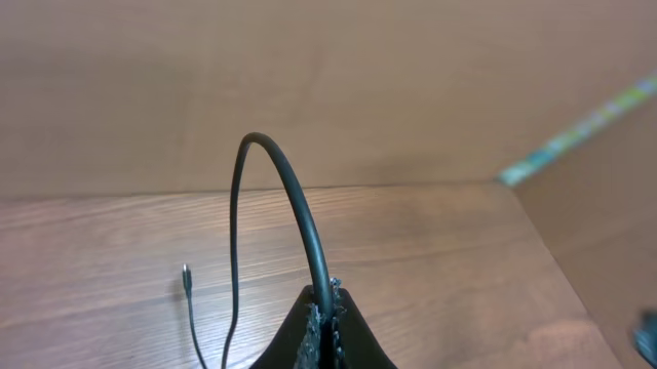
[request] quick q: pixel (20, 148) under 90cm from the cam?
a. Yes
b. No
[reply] a. Yes
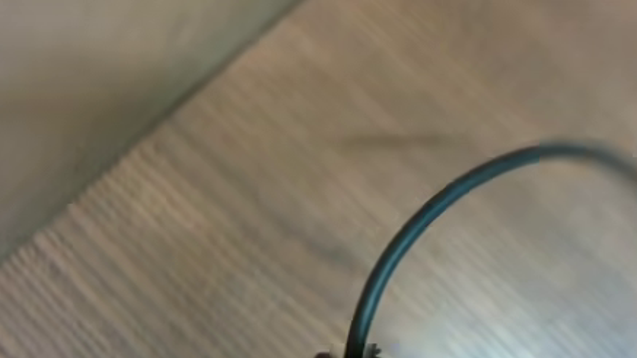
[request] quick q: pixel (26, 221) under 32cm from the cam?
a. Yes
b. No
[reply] a. Yes
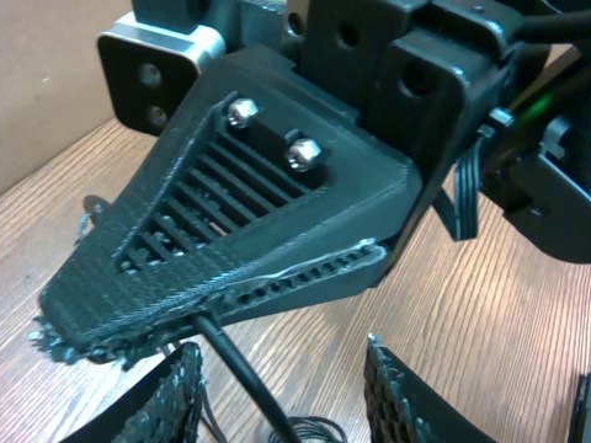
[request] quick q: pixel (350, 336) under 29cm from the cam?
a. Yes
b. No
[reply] b. No
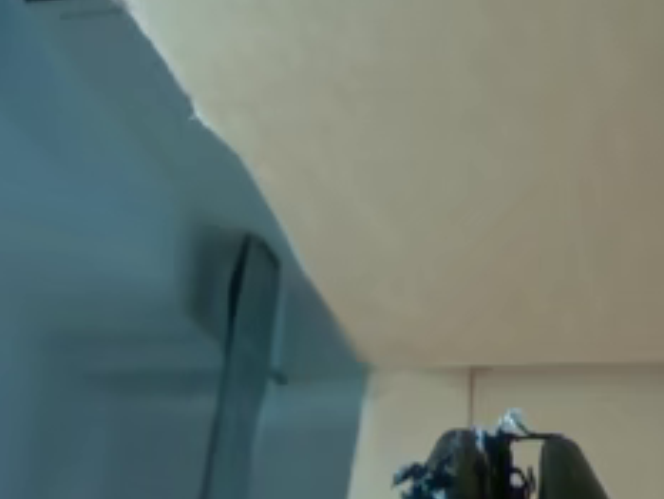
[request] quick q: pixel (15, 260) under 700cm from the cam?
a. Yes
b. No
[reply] a. Yes
